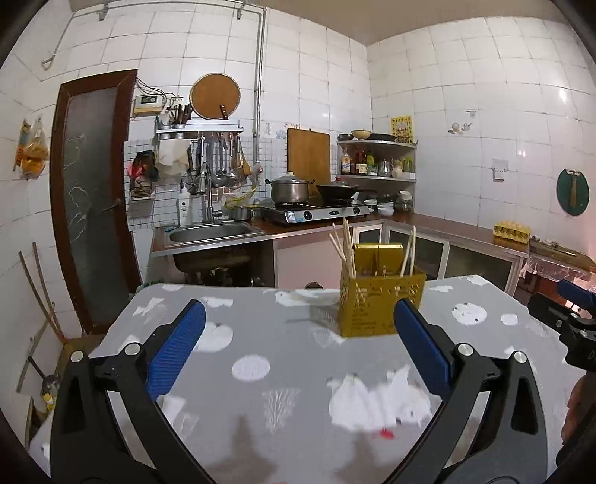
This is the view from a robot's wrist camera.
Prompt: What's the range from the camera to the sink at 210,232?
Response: 1.213m

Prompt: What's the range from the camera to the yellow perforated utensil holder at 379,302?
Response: 0.384m

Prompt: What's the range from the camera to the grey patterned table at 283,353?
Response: 0.359m

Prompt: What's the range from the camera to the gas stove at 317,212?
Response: 1.378m

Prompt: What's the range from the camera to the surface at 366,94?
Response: 2.088m

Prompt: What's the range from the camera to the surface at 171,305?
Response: 0.465m

